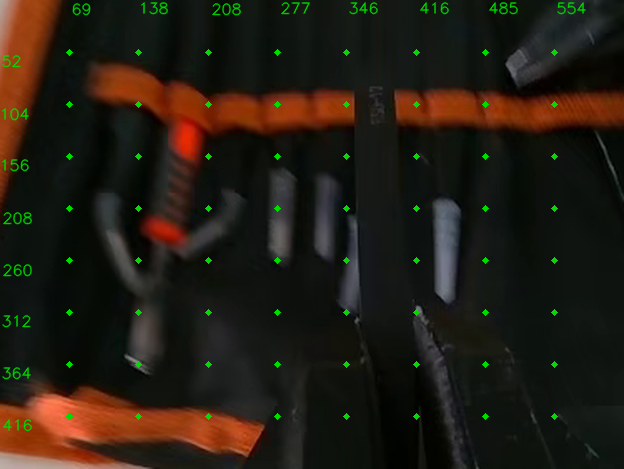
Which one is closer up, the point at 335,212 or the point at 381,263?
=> The point at 381,263
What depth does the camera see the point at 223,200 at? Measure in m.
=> Roughly 0.182 m
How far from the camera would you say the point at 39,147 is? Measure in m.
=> Roughly 0.176 m
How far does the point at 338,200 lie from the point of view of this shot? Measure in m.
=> Roughly 0.181 m
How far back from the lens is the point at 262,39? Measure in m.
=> Roughly 0.206 m
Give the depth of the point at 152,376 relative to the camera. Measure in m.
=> Roughly 0.158 m
